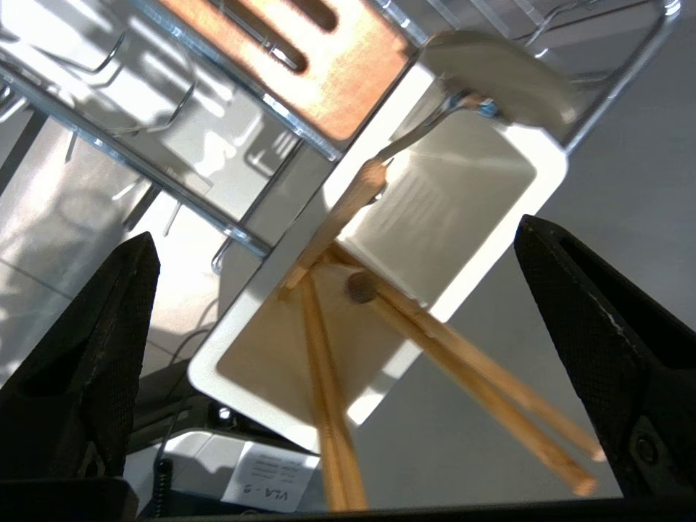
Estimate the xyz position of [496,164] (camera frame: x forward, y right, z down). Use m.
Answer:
(0.215, 0.065, -0.043)

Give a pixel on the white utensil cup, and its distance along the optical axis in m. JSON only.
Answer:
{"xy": [496, 239], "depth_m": 0.206}

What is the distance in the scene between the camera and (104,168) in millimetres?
677

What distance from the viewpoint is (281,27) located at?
0.17m

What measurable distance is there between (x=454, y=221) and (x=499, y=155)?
1.34 inches

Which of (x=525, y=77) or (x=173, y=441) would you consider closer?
(x=525, y=77)

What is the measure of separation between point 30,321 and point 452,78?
31.83 inches

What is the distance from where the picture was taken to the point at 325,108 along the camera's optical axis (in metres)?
0.18

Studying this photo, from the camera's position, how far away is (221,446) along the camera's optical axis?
1.915ft

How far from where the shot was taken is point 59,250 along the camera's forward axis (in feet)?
2.28

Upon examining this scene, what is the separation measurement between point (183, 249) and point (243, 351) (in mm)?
581

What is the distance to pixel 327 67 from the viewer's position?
17.7 centimetres

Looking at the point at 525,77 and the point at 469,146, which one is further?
the point at 469,146

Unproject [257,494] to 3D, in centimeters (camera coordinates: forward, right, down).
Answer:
(61.8, -12.2, 31.4)

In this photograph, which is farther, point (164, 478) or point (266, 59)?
point (164, 478)

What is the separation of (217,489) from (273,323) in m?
0.48

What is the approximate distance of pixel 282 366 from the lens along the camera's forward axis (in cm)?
21.1

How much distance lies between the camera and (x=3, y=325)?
72.2cm
